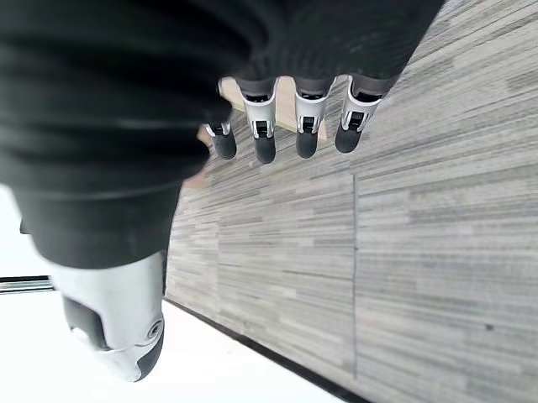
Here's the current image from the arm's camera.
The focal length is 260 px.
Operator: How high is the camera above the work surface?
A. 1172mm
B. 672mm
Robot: B. 672mm
